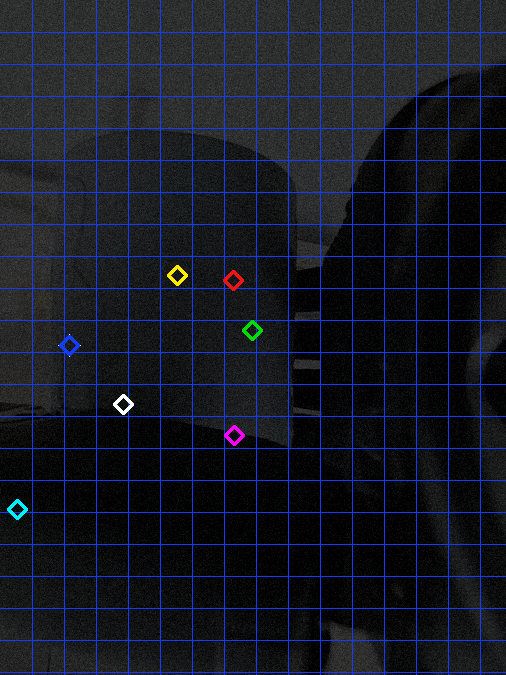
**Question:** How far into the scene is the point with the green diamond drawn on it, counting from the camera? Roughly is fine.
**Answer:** 3 in

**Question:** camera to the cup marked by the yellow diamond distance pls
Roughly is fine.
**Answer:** 3 in

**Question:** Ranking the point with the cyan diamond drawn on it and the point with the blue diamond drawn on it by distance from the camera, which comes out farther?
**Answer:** The point with the blue diamond drawn on it

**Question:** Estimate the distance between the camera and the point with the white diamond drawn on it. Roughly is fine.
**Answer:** 3 in

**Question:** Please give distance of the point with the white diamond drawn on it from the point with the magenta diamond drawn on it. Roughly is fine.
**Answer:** 1 in

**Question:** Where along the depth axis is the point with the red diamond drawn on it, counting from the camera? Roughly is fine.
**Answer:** 3 in

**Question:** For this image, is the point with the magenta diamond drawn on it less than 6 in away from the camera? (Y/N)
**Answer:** Y

